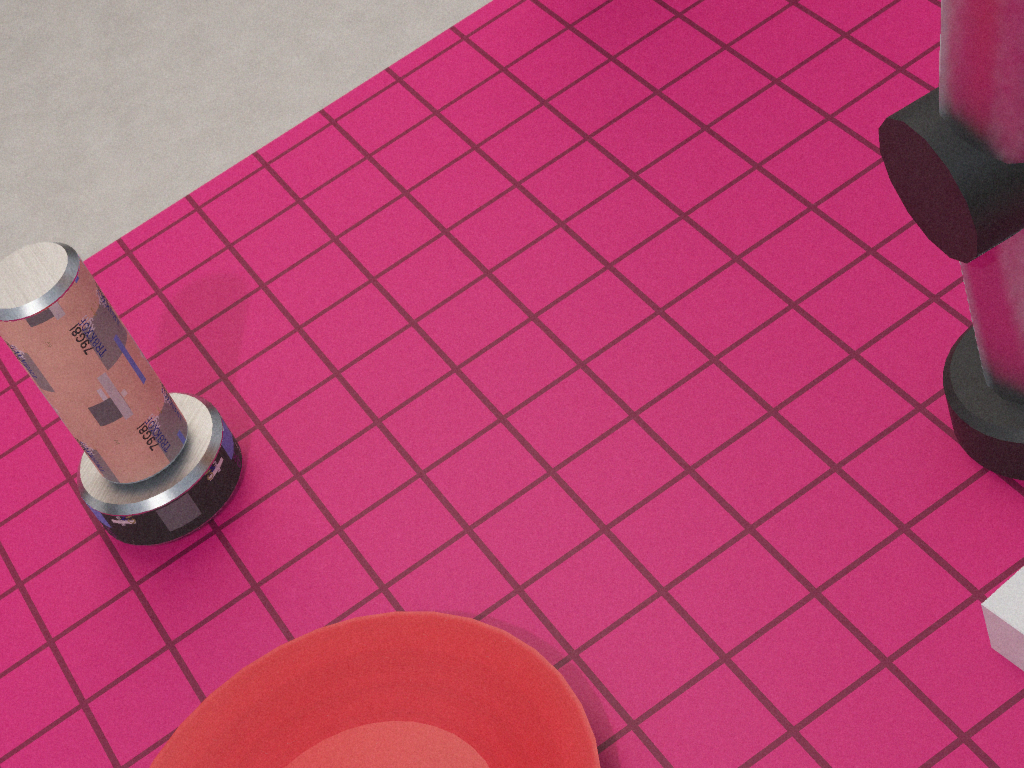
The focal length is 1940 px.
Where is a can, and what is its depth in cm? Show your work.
Pixel: (173, 489)
Opposite edges: (98, 519), (229, 429)
Size in the image = √((229 − 98)² + (519 − 429)²) = 159 px
Actual size ≈ 8.3 cm
Distance = focal length × actual size ÷ size in the image = 1940 × 8.3 ÷ 159 = 101.3 cm
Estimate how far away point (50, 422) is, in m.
1.131
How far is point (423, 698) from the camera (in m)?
0.900
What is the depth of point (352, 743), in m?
0.900
